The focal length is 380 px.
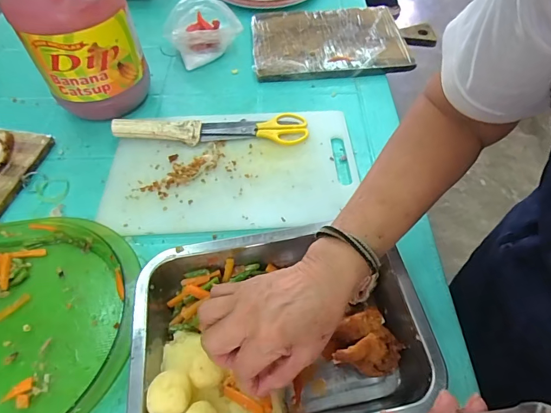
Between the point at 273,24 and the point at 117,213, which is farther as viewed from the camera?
the point at 273,24

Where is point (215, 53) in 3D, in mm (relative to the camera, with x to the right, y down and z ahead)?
(-104, -266, 653)

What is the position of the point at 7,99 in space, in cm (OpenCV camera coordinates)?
(-43.3, -17.5, 62.6)

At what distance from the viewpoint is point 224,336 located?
29.9 centimetres

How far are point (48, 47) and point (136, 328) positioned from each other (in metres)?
0.360

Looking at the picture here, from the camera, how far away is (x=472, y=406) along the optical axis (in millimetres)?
227

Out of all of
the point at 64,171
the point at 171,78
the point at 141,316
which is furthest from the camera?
the point at 171,78

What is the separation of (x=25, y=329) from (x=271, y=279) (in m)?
0.265

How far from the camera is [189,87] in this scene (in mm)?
637

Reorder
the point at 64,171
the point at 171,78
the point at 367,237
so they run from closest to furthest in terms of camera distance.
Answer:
the point at 367,237
the point at 64,171
the point at 171,78

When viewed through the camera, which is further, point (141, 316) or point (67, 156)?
point (67, 156)

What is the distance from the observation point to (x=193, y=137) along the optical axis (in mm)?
537

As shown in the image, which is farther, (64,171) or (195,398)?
(64,171)

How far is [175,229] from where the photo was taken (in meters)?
0.468

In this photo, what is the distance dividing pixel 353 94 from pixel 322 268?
0.385 m

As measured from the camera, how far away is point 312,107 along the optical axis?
23.28 inches

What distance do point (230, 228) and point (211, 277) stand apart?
0.081m

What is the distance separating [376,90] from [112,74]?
40.1 cm

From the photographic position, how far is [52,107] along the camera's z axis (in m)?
0.606

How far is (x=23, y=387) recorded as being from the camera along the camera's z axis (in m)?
0.367

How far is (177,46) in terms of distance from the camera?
652 millimetres

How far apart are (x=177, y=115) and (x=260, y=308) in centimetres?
39.3

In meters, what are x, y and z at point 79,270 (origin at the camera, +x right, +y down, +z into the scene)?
(-0.218, 0.070, 0.441)
